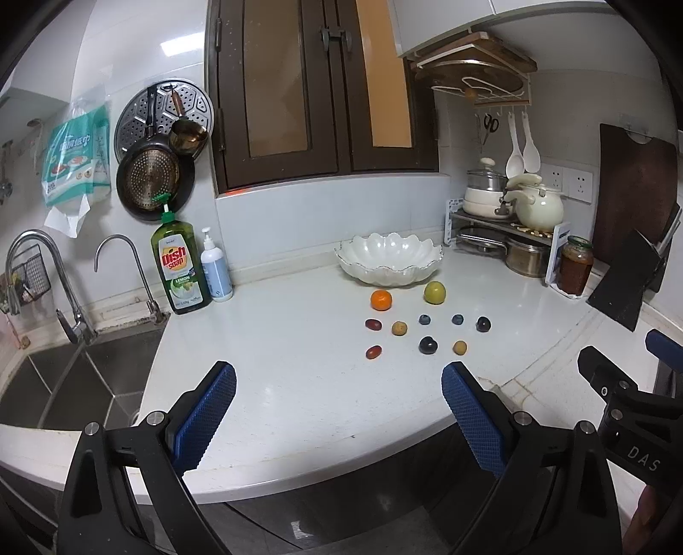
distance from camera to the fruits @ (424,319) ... 47.5 centimeters
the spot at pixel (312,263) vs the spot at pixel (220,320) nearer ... the spot at pixel (220,320)
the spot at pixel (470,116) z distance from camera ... 71.1 centimeters
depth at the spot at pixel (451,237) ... 84.8 centimeters
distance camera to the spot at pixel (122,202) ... 48.6 centimeters
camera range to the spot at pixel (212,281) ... 59.8 centimeters
